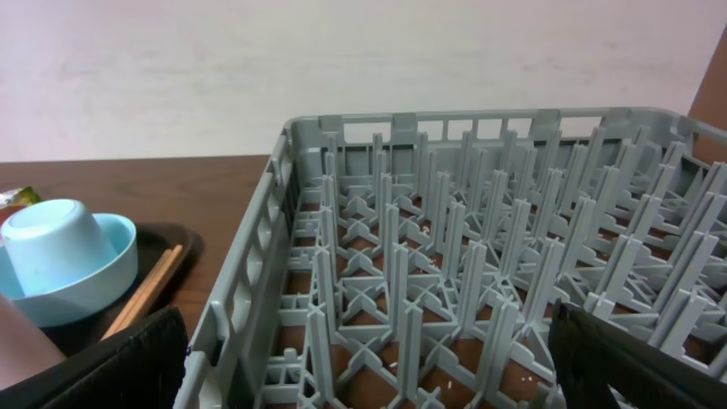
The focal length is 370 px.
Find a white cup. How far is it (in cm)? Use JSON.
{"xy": [59, 248], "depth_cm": 28.4}
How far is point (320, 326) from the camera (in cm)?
20.7
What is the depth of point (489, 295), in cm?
30.8
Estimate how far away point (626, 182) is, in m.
0.45
